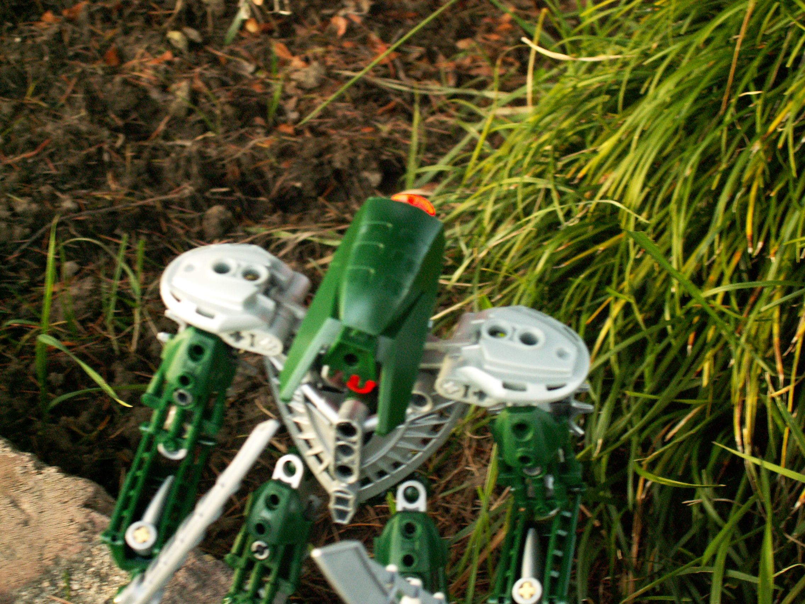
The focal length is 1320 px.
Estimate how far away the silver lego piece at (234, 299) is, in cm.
32.5
